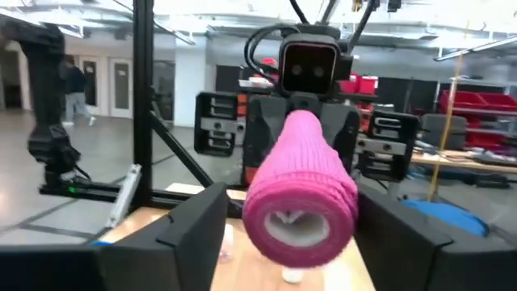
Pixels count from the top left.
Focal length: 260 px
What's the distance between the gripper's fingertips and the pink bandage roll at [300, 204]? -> approximately 1.1 in
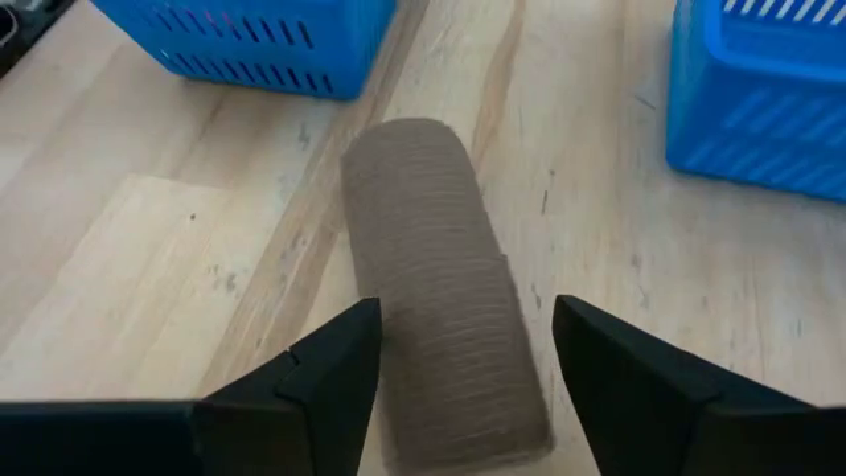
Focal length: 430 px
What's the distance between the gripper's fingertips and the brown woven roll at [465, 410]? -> approximately 0.9 in
